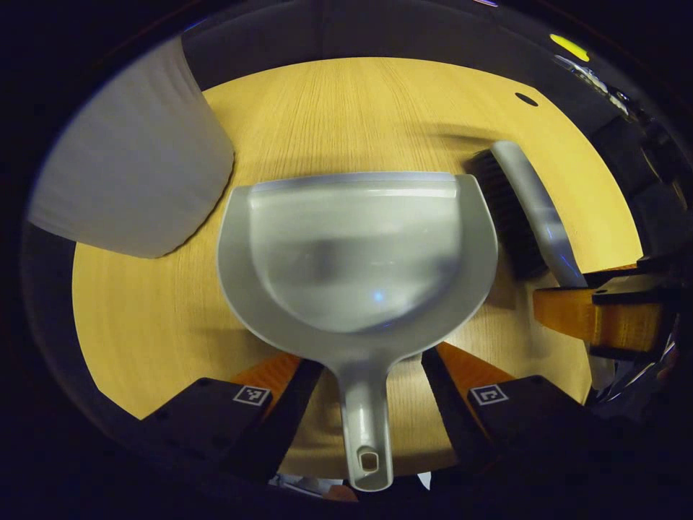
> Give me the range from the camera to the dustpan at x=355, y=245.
6.1 inches.
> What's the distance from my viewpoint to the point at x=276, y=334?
4.8 inches.
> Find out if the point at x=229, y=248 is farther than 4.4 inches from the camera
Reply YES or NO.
YES.
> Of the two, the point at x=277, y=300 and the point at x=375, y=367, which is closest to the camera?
The point at x=375, y=367.
